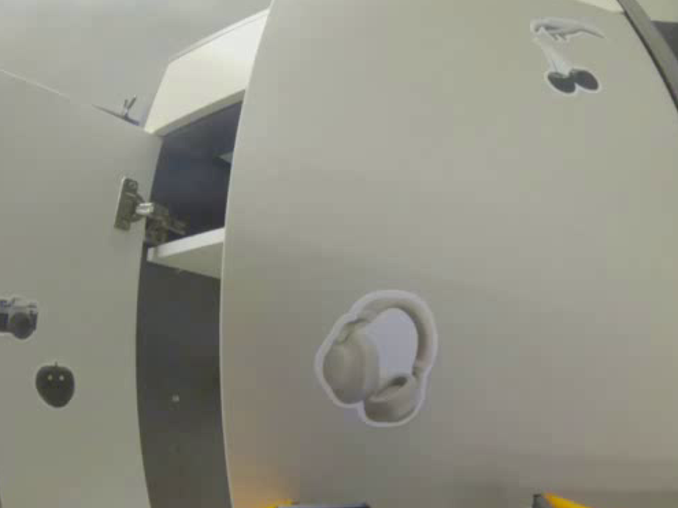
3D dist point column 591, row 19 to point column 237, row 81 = 313 mm.
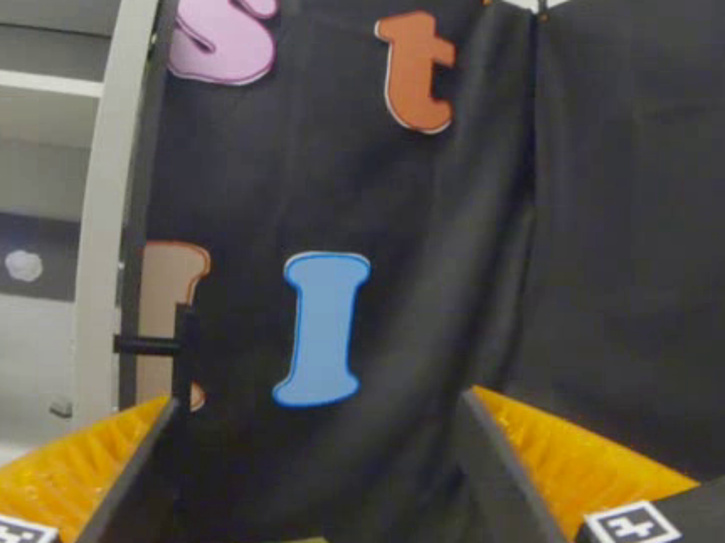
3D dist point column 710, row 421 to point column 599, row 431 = 199 mm.
